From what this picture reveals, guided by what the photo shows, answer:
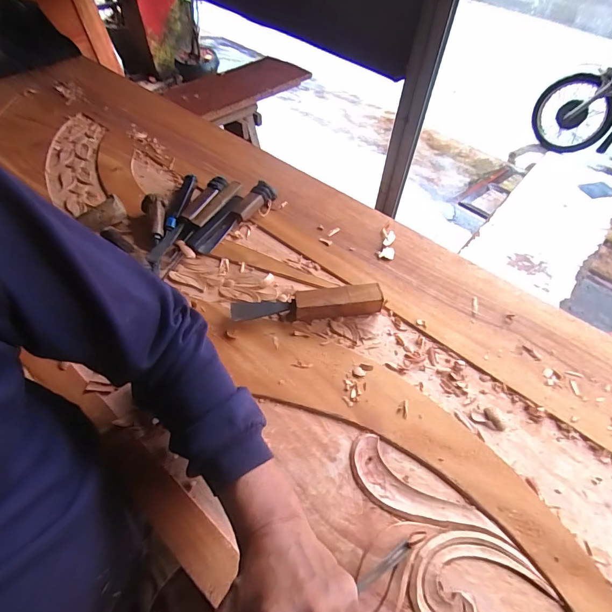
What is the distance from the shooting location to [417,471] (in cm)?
42.6

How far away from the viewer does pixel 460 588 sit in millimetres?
360

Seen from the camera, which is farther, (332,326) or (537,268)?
(537,268)

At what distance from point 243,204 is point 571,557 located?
25.48 inches

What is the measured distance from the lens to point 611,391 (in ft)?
1.604

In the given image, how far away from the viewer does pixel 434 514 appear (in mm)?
398

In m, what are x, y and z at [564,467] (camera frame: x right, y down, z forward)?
(0.306, 0.190, 0.434)

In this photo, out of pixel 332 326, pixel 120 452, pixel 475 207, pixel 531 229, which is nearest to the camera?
pixel 120 452

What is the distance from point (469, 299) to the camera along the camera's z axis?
0.579 m

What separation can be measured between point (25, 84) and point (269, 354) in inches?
29.06

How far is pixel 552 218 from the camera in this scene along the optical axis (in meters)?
0.740

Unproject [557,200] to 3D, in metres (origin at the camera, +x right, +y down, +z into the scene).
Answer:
(0.531, -0.223, 0.775)

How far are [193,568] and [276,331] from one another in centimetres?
28.8

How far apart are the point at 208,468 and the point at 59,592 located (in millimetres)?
131

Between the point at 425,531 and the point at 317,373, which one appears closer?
the point at 425,531

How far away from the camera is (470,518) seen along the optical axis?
1.302 feet

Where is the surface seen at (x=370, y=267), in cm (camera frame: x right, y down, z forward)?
(10.8, -6.5, 61.6)

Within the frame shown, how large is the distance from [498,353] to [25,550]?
0.550 metres

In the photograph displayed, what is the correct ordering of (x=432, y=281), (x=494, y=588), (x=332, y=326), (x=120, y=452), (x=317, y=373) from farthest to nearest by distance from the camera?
(x=432, y=281)
(x=332, y=326)
(x=317, y=373)
(x=120, y=452)
(x=494, y=588)

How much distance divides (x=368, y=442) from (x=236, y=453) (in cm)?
18.6

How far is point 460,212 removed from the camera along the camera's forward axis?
214.1 cm

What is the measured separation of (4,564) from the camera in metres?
0.239

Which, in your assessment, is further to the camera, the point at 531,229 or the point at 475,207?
the point at 475,207
